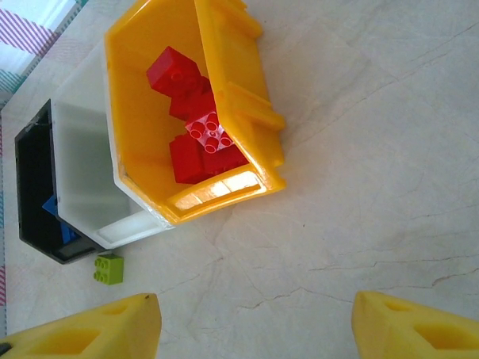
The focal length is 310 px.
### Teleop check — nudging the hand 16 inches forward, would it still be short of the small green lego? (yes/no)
No.

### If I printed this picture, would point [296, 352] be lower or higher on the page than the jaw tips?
Lower.

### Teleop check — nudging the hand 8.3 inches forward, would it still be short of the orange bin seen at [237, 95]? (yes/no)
No.

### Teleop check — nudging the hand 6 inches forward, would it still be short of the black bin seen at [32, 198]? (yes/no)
Yes.

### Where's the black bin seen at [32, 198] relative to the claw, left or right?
Left.

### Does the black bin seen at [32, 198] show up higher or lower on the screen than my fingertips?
Higher.

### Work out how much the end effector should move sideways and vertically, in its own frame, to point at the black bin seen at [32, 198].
11.5 inches left and 4.6 inches down.

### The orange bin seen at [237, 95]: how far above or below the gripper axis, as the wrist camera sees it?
1.5 inches up.

